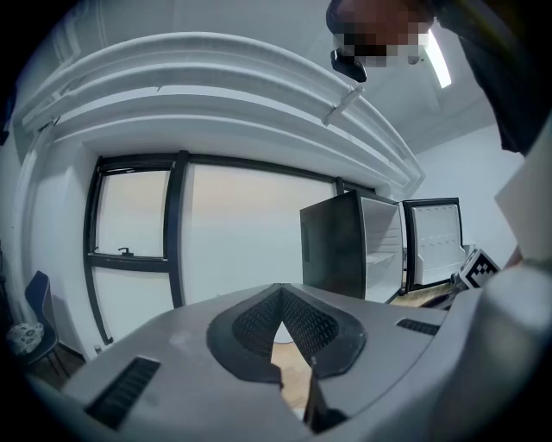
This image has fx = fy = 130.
(1) closest to cam between the point at x=320, y=148 and the point at x=369, y=272? Answer in JSON.
Solution: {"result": "point at x=369, y=272"}
(2) Identify the one closer to the camera: the point at x=211, y=222 or the point at x=315, y=174. Answer in JSON.
Solution: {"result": "point at x=211, y=222"}
(3) Which is nearer in depth, the point at x=360, y=239 or the point at x=196, y=148? Answer in JSON.
Solution: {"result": "point at x=360, y=239"}
